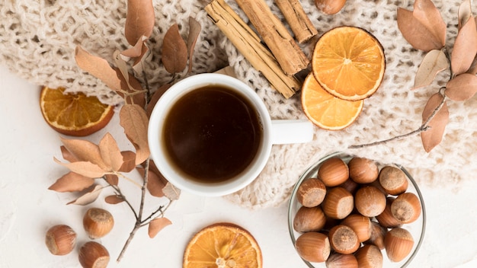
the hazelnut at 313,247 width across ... 0.9 in.
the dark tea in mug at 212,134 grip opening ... 2.7 in.
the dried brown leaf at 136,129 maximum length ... 1.5 in.
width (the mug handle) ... 0.6 in.
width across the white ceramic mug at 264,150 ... 3.2 in.
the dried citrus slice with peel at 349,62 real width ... 1.9 in.
